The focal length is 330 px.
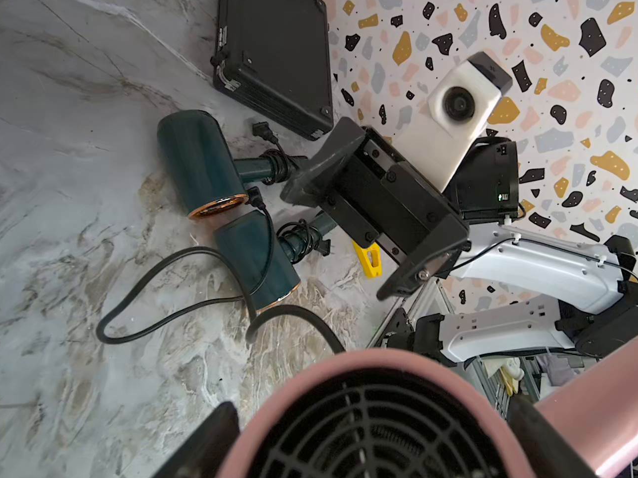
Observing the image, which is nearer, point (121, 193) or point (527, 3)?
point (121, 193)

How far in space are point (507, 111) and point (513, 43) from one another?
0.119m

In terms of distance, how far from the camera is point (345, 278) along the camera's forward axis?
639 millimetres

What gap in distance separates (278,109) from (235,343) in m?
0.349

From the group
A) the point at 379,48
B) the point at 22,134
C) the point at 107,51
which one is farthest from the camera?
the point at 379,48

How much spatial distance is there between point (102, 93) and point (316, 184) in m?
0.348

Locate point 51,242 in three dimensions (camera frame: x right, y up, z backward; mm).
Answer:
(-251, -2, -370)

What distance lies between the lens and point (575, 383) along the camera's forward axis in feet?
0.459

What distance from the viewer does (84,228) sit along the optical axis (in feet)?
1.282

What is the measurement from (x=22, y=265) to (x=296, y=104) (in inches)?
15.27

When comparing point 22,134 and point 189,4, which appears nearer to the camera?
point 22,134

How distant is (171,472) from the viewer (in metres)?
0.073

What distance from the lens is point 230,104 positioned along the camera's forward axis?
0.550 meters

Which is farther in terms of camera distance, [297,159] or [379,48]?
[379,48]

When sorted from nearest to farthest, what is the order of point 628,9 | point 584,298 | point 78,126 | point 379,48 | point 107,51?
point 584,298
point 78,126
point 107,51
point 628,9
point 379,48

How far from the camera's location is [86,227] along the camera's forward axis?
391 mm

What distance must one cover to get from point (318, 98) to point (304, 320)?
1.201ft

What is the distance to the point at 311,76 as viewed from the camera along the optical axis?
607mm

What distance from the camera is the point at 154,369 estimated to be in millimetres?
403

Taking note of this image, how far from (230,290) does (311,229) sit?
0.143 m

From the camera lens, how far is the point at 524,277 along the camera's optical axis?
34.7cm

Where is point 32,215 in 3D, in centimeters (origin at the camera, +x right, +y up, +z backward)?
(-26.5, 2.2, -36.6)

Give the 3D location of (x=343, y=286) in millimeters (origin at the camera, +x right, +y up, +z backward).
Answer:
(50, -84, -632)
